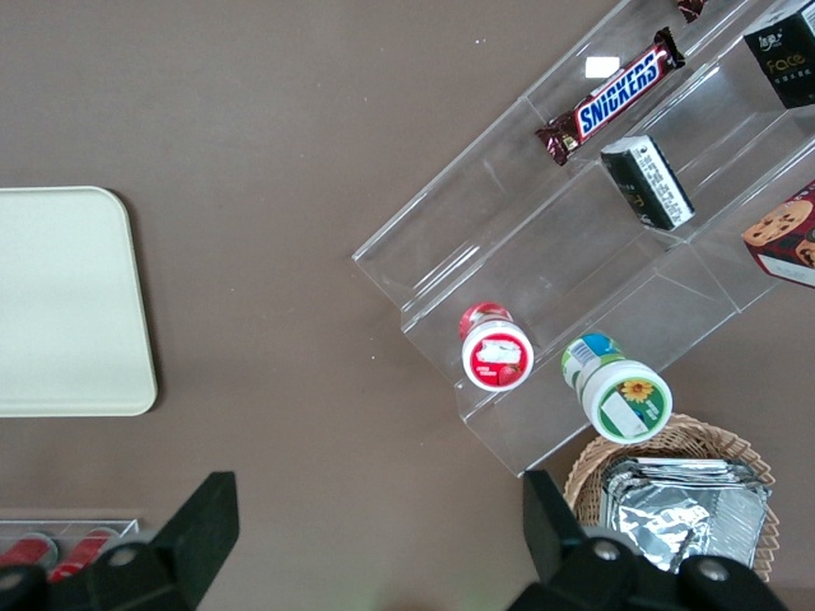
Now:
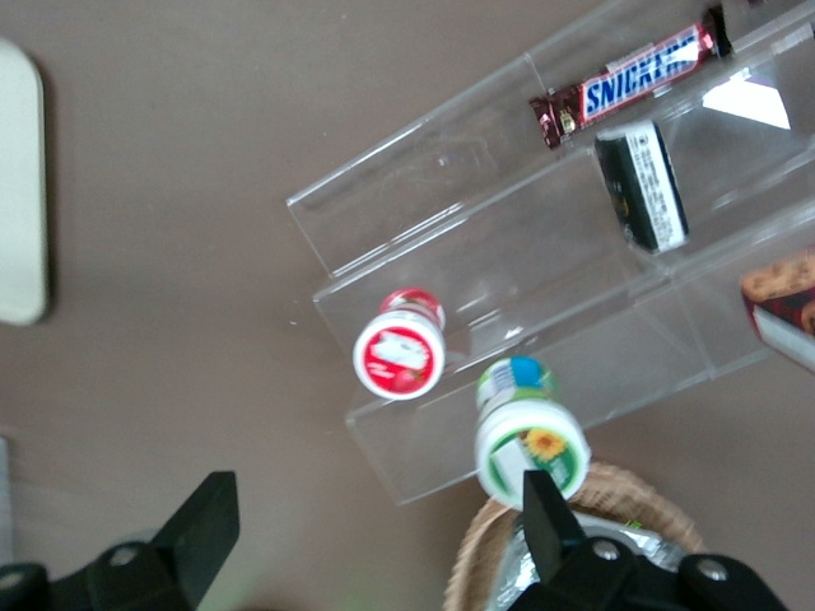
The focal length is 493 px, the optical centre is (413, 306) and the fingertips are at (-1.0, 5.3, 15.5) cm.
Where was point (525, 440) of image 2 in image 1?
[623, 390]
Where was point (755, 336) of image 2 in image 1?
[764, 272]
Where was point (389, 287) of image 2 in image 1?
[460, 306]
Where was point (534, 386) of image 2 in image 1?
[609, 352]
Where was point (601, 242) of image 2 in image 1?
[623, 230]
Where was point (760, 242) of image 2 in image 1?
[749, 200]
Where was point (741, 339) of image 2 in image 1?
[754, 278]
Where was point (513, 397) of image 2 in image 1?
[602, 363]
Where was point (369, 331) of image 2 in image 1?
[472, 342]
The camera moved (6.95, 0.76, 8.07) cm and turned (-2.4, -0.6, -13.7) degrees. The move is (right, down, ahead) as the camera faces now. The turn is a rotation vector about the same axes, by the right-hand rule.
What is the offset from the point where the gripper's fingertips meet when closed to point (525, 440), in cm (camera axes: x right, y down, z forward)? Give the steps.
Same point in image 1: (623, 390)
Lens distortion: small
With the camera's turn undone = (623, 390) rotated by (2.4, 0.6, 13.7) degrees = (604, 417)
Parallax in x = 604 − 525 = 79 px
Pixels from centre = 604 − 413 = 191 px
Depth = (focal length × move right − pixels from centre × move ahead) ÷ parallax = (493 × 6.95 − 191 × 8.07) ÷ 79 = (3426.35 − 1541.37) ÷ 79 = 1884.98 ÷ 79 = 23.9 cm
Right of the camera = (x − centre x) × depth ÷ focal length = (525 − 413) × 23.9 ÷ 493 = 5.4 cm
Down from the camera = (y − centre y) × depth ÷ focal length = (440 − 306) × 23.9 ÷ 493 = 6.5 cm
From the fingertips = (right, down, depth) − fingertips = (5.4, 6.5, 23.9) − (-1.0, 5.3, 15.5) = (6.4, 1.2, 8.4) cm
Between the fingers? no
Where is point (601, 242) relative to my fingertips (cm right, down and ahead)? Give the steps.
Same point in image 1: (623, 230)
Lens distortion: small
With the camera's turn undone = (623, 230) rotated by (2.4, 0.6, 13.7) degrees = (645, 262)
Parallax in x = 645 − 601 = 44 px
Pixels from centre = 645 − 413 = 232 px
Depth = (focal length × move right − pixels from centre × move ahead) ÷ parallax = (493 × 6.95 − 232 × 8.07) ÷ 44 = (3426.35 − 1872.24) ÷ 44 = 1554.11 ÷ 44 = 35.3 cm
Right of the camera = (x − centre x) × depth ÷ focal length = (601 − 413) × 35.3 ÷ 493 = 13.5 cm
Down from the camera = (y − centre y) × depth ÷ focal length = (242 − 306) × 35.3 ÷ 493 = -4.6 cm
From the fingertips = (right, down, depth) − fingertips = (13.5, -4.6, 35.3) − (-1.0, 5.3, 15.5) = (14.5, -9.9, 19.8) cm
Between the fingers? no
